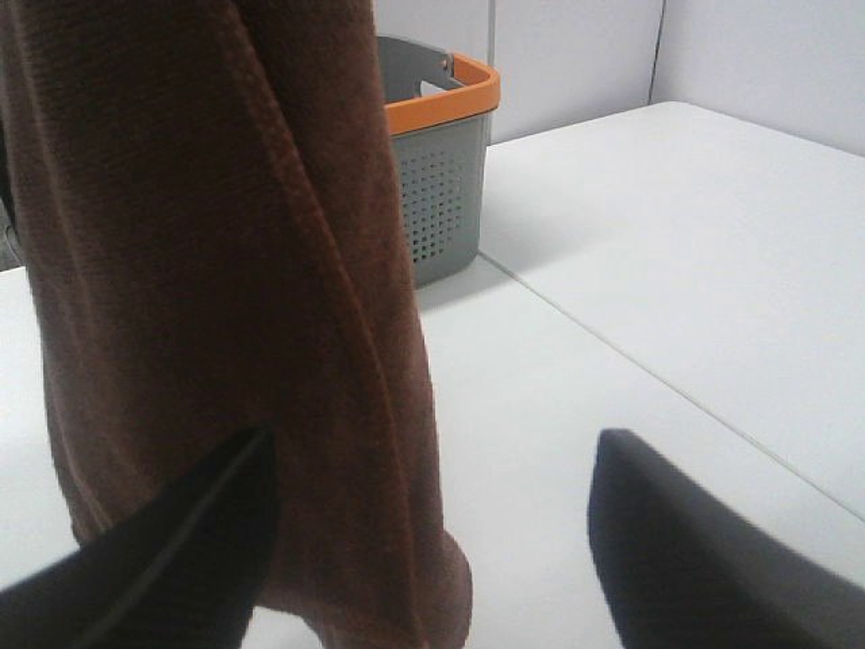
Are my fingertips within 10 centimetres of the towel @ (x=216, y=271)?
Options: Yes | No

Yes

